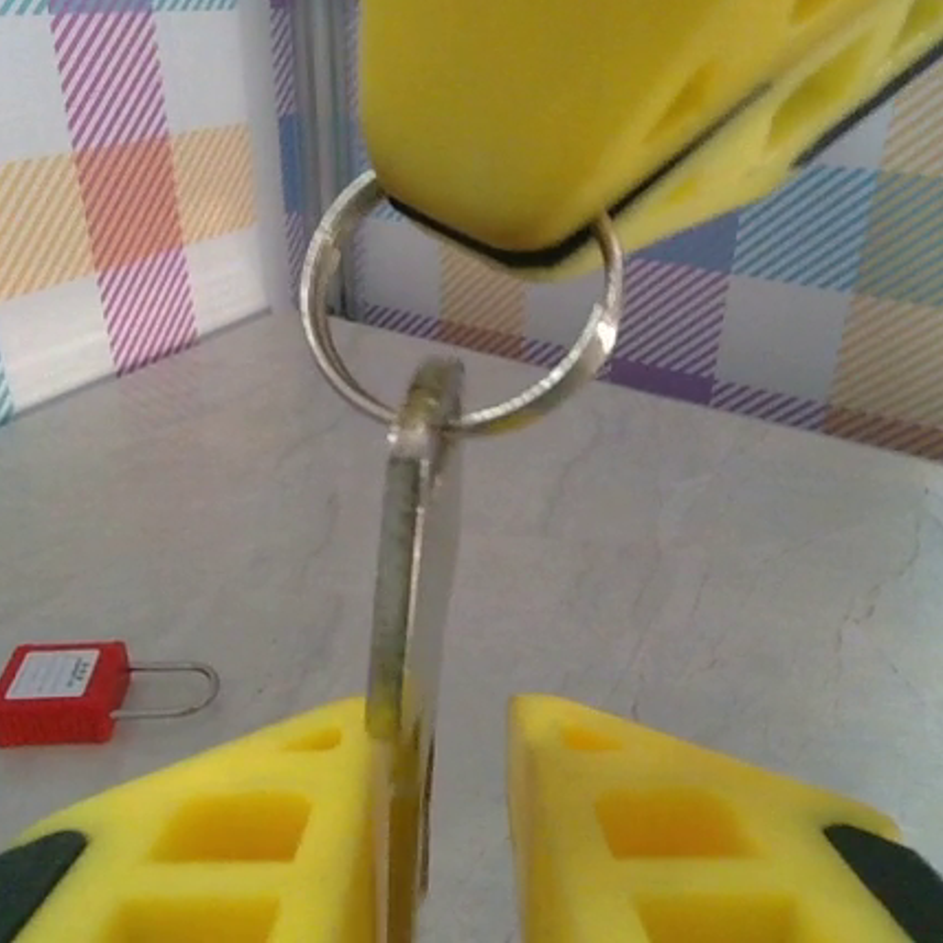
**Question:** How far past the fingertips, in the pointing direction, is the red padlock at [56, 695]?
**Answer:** That'd be 18.5 cm.

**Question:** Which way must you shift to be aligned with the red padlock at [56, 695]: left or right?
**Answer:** Easy: left.

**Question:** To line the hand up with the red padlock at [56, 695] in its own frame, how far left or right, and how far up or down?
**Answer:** It's 15.1 cm to the left and 17.1 cm down.

